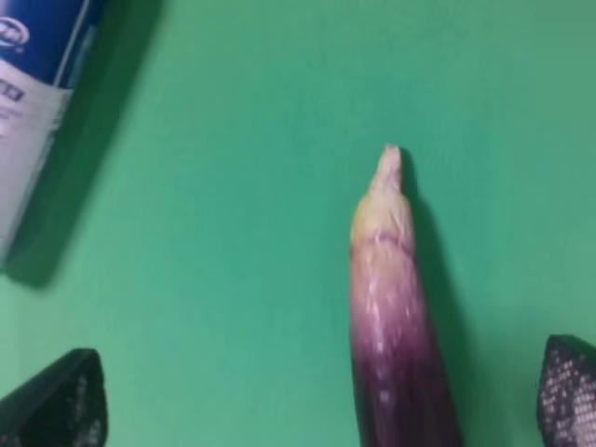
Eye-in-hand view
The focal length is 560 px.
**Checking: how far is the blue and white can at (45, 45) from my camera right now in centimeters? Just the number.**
21.7

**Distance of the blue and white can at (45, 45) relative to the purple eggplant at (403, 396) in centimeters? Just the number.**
19.0

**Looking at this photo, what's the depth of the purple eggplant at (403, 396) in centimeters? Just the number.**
20.9

